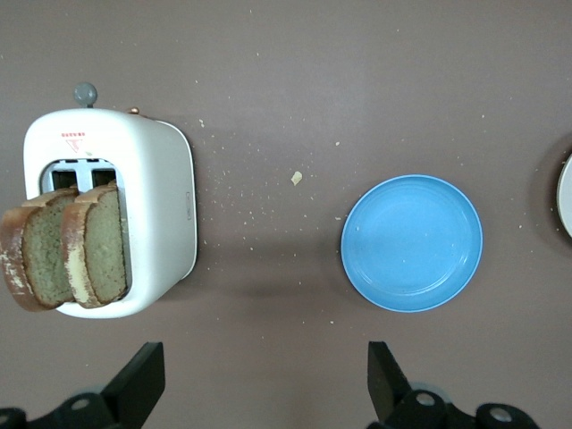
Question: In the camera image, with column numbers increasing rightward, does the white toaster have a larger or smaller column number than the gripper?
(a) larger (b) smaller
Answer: b

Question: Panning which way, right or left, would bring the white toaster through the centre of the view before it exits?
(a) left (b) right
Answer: a

